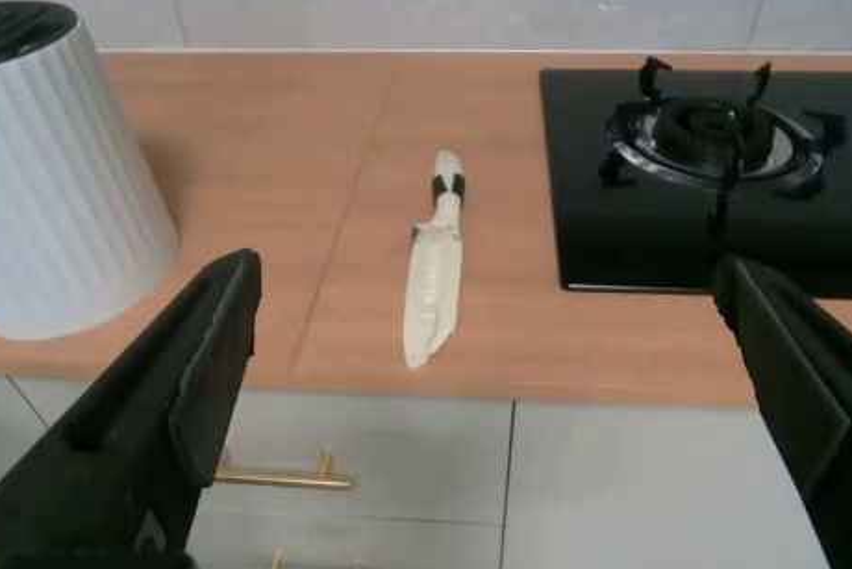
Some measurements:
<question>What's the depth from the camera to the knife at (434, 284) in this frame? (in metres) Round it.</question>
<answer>0.47m</answer>
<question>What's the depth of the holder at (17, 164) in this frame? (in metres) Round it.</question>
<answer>0.37m</answer>
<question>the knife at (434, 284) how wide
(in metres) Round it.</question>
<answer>0.04m</answer>
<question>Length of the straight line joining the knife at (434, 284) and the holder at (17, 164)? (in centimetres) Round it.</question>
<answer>28cm</answer>
